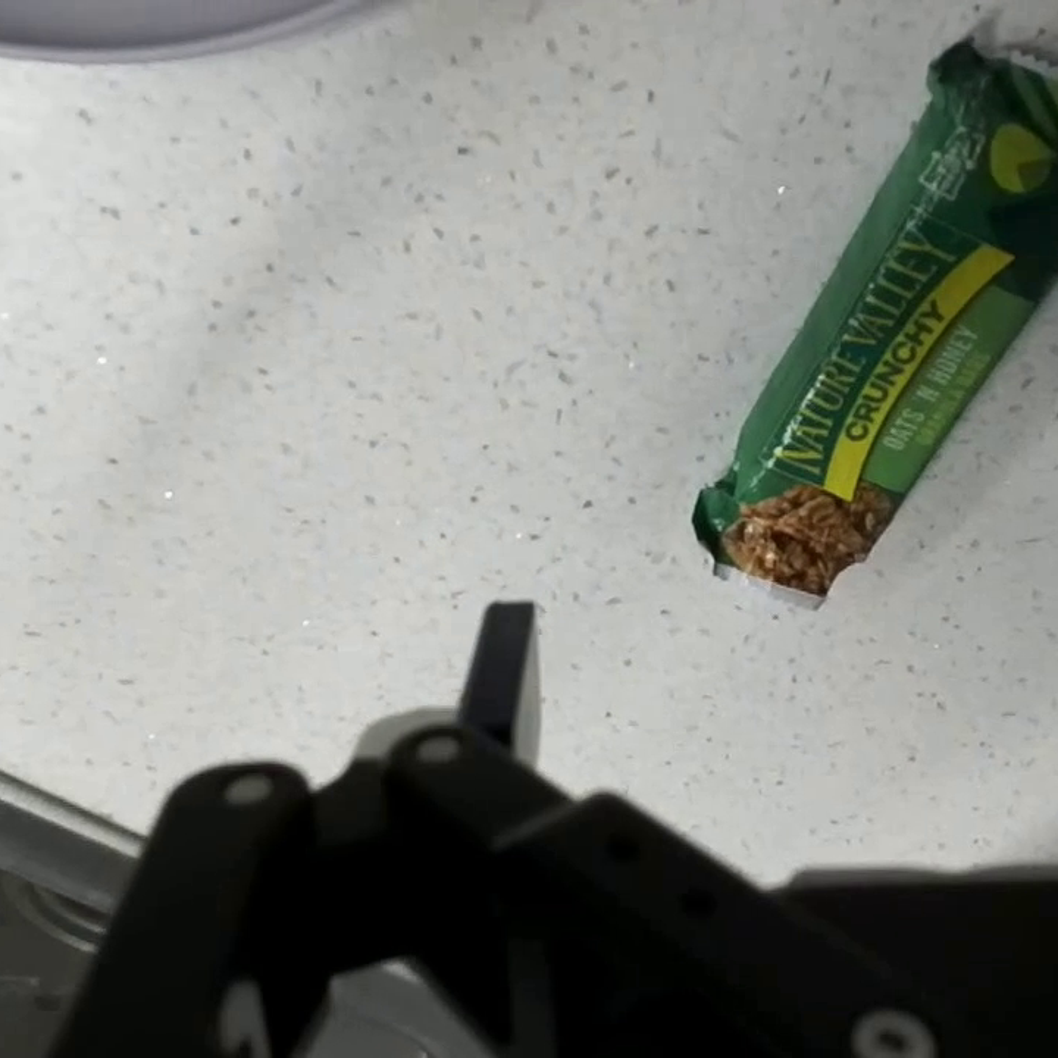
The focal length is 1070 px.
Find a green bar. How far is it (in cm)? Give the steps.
Pixel: (902, 331)
Edge pixels: (832, 272), (985, 379)
Apparent size = √((985 - 832)² + (379 - 272)²) = 187 px
True size ≈ 4.1 cm
Depth = focal length × true size / apparent size = 1070 × 4.1 / 187 = 23.5 cm
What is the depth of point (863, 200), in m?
0.239
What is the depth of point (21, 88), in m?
0.224
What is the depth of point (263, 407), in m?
0.266
